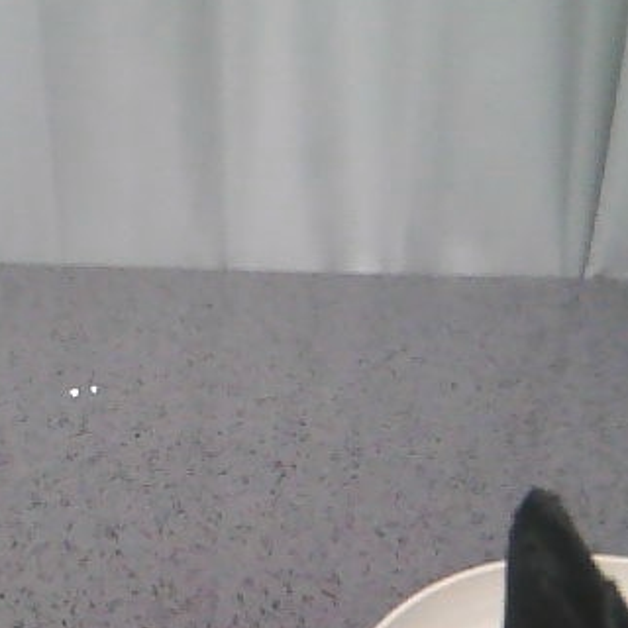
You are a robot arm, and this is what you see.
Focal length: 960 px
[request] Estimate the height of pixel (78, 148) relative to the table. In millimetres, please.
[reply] About 84 mm.
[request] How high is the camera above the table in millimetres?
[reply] About 286 mm.
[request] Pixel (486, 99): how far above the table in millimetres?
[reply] About 123 mm.
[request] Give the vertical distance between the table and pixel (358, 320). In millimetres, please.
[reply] About 0 mm.
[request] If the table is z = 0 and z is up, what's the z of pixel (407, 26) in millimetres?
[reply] About 167 mm.
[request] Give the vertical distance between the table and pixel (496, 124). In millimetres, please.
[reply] About 107 mm.
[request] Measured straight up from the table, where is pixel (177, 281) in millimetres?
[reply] About 0 mm.
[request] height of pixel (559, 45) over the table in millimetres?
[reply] About 157 mm.
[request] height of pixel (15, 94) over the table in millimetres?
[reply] About 119 mm.
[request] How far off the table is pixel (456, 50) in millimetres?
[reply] About 153 mm.
